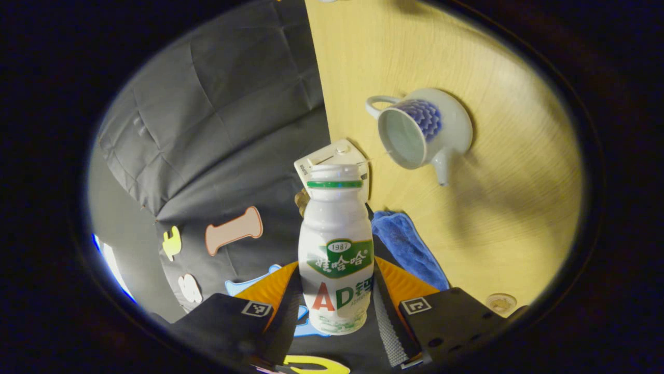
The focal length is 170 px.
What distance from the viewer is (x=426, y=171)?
23.9 centimetres

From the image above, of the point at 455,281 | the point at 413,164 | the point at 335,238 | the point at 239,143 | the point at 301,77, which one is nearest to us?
the point at 335,238

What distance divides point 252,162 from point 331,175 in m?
0.74

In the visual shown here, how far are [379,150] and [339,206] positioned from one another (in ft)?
0.96

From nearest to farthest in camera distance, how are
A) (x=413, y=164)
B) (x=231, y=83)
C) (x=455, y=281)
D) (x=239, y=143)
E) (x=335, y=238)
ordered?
(x=335, y=238), (x=413, y=164), (x=455, y=281), (x=231, y=83), (x=239, y=143)

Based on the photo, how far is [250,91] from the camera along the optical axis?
0.48 m

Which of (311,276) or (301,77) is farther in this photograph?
(301,77)

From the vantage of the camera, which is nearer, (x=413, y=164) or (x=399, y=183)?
(x=413, y=164)

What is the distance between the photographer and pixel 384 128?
6.11 inches

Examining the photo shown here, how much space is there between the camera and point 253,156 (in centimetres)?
71.7

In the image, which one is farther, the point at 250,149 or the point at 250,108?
the point at 250,149

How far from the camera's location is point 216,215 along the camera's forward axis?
0.65 metres

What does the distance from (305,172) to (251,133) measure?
0.49 metres

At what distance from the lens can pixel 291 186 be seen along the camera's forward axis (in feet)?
2.18

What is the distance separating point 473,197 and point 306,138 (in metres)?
0.71

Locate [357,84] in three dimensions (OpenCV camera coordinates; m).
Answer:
(0.042, -0.234, 0.267)

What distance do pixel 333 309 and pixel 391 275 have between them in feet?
0.17

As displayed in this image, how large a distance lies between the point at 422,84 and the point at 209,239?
92.0 centimetres

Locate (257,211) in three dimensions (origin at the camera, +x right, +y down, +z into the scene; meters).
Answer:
(-0.321, 0.097, 0.630)

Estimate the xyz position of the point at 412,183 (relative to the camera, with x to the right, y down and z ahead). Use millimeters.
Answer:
(146, -16, 299)

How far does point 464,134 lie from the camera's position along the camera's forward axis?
108 mm

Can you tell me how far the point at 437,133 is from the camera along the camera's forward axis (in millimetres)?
109

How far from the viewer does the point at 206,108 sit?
16.90 inches
